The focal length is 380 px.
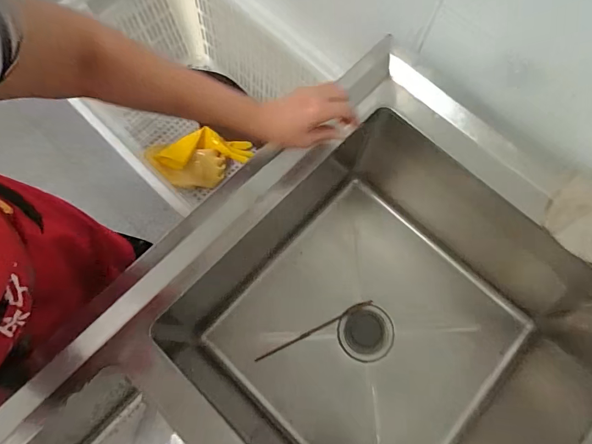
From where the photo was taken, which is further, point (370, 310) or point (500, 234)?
point (370, 310)

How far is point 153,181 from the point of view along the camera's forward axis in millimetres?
755

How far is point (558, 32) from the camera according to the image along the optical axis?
55.8 cm

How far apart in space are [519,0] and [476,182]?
267 mm

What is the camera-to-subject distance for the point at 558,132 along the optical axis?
0.565m

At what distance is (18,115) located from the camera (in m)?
1.437

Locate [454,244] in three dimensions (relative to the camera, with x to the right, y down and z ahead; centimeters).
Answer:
(33.4, 4.7, 80.4)

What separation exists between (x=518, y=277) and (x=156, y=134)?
1.037 metres

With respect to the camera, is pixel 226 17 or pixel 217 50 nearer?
pixel 226 17

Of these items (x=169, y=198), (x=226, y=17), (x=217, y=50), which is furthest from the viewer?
(x=217, y=50)

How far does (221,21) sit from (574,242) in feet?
3.179

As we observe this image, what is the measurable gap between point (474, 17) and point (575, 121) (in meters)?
0.220

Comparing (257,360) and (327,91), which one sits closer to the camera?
(327,91)

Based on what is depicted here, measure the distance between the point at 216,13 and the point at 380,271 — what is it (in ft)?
2.658

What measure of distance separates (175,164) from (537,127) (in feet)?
2.857

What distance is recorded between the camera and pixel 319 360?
77.7 cm

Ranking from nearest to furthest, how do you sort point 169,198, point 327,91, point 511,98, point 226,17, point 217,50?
point 327,91
point 511,98
point 169,198
point 226,17
point 217,50

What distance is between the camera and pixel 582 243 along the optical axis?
53.4 centimetres

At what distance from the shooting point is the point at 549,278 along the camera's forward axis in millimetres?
662

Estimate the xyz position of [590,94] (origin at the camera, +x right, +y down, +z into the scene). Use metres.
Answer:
(0.407, -0.177, 0.527)

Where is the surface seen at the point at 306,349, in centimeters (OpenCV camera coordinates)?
(2.1, 26.3, 78.2)

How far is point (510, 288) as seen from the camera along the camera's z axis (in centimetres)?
76.8

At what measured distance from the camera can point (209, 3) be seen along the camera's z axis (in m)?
1.026
